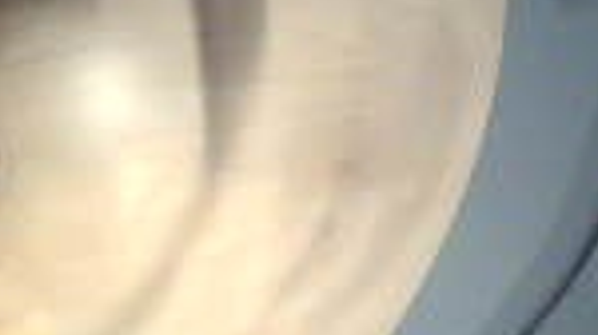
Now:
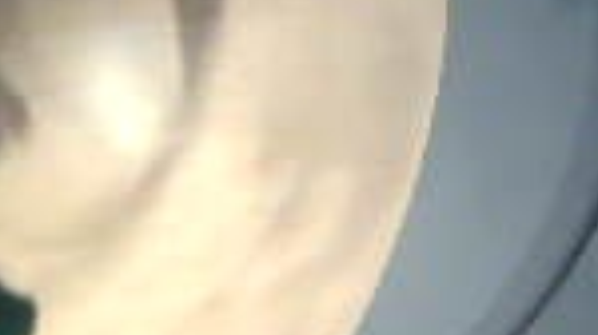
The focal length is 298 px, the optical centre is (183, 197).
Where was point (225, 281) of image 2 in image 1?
[258, 317]
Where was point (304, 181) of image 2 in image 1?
[363, 194]
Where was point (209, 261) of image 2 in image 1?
[243, 297]
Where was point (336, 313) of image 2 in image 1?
[364, 333]
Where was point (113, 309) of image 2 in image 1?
out of view
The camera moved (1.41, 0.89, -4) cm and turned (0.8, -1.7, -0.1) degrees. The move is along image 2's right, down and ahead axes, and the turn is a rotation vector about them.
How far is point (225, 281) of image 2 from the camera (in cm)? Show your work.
In image 1: (258, 317)
Lens distortion: too large to triangulate
Depth by eye ~ 16.8 cm
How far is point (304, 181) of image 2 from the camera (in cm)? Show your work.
In image 1: (363, 194)
Lens distortion: too large to triangulate
Depth by eye ~ 15.0 cm
